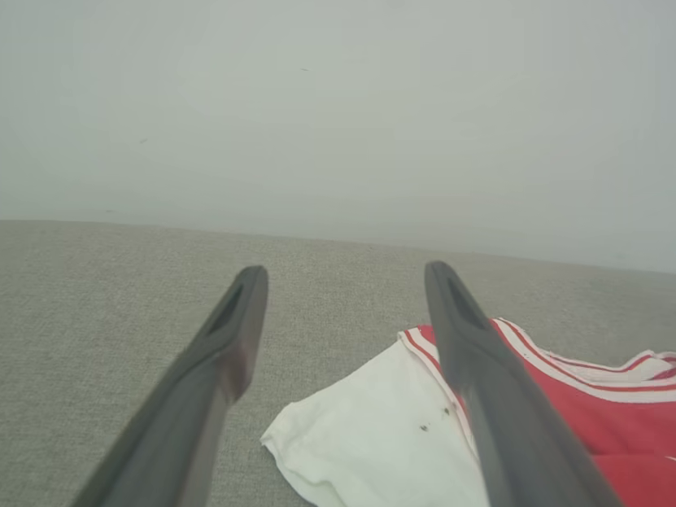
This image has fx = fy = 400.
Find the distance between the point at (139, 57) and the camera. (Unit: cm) Approx. 50 centimeters
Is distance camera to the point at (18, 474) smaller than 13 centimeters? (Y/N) N
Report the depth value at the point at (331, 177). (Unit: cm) Approx. 58 centimeters
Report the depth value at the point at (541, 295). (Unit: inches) Approx. 15 inches
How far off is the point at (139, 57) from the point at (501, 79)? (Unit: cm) Approx. 46 centimeters
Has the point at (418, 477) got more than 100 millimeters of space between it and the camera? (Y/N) Y
